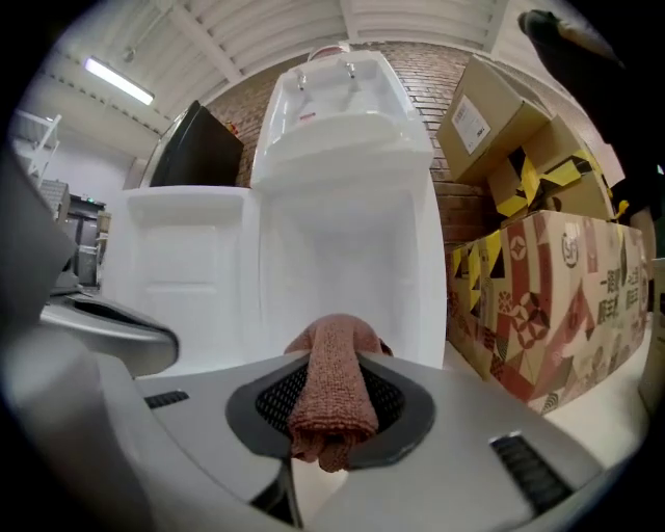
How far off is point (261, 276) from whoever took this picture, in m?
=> 0.253 metres
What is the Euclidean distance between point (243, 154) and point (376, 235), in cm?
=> 93.5 centimetres
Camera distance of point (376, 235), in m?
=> 0.381 metres
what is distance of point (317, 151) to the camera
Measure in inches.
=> 7.9 inches
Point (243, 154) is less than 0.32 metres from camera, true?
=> No
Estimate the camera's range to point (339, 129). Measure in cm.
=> 18.3 centimetres
